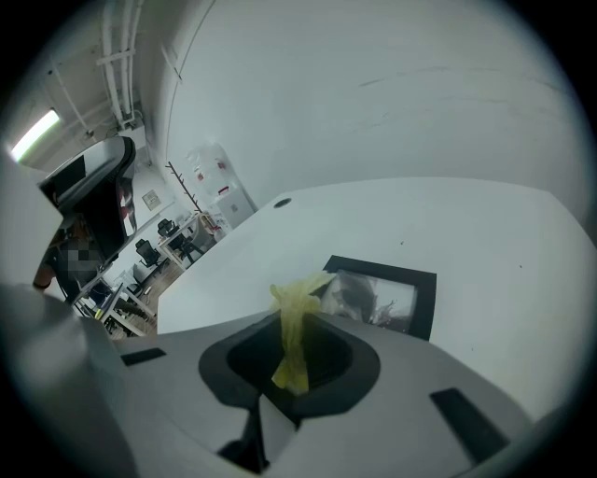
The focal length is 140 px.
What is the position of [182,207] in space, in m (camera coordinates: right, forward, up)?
(-3.845, 3.911, 1.053)

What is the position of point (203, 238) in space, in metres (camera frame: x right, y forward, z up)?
(-1.145, 1.549, 0.007)

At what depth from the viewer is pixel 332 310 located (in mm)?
122

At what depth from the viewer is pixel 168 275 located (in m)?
2.721

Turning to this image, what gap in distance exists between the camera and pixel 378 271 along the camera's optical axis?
0.131 meters

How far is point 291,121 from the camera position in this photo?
23.16 inches

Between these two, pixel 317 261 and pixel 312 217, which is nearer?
pixel 317 261

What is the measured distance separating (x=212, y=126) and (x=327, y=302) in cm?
144.4

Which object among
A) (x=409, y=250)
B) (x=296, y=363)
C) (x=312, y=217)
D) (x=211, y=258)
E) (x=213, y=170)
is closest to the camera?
(x=296, y=363)

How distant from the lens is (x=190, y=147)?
1.277 m

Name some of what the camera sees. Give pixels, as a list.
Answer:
- yellow cloth [296,313]

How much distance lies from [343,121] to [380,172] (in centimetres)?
26.5

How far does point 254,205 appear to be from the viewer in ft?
4.232

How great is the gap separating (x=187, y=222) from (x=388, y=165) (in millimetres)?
2835

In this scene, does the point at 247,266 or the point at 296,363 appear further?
the point at 247,266

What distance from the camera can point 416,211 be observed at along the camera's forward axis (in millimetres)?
191

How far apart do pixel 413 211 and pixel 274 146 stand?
2.658ft

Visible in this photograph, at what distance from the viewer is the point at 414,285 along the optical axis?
0.103 m
